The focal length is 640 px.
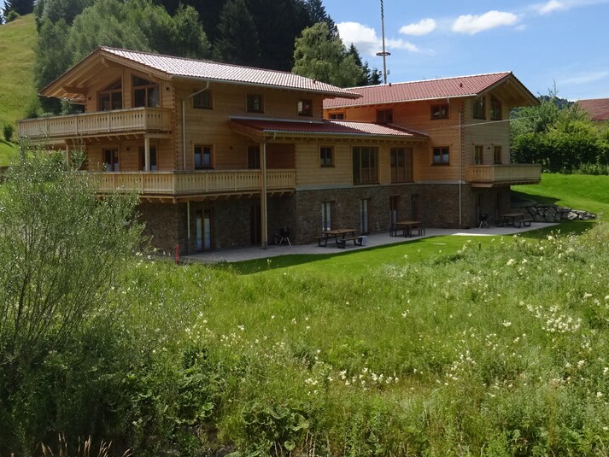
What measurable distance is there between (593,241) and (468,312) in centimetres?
1135

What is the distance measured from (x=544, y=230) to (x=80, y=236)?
27.5 meters

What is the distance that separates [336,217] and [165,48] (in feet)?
108

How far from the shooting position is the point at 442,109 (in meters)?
36.4

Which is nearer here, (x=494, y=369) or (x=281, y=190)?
(x=494, y=369)

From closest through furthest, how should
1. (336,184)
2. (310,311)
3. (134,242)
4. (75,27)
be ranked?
(134,242) → (310,311) → (336,184) → (75,27)

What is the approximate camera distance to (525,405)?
959 cm

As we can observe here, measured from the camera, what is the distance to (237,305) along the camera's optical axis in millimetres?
16122

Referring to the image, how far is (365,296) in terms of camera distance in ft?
56.4

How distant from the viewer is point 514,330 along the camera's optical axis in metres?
13.6

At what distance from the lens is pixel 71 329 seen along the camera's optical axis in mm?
10870

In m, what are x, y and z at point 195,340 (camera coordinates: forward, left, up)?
(12.62, 2.14, -2.17)

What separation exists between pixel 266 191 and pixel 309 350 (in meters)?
15.1

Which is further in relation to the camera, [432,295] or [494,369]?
[432,295]

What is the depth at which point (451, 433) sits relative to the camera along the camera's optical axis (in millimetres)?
8880

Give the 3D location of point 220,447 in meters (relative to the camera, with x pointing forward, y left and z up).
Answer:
(10.01, 1.29, -3.33)

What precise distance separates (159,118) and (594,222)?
2364 cm

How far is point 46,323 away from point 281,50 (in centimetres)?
6702

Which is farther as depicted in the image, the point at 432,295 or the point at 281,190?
the point at 281,190

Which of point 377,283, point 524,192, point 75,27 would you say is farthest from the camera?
point 75,27

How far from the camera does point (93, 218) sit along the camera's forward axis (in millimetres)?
10678

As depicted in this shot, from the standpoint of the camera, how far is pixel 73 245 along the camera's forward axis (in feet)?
34.3

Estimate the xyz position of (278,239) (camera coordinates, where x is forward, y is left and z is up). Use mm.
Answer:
(28559, 1151, -471)
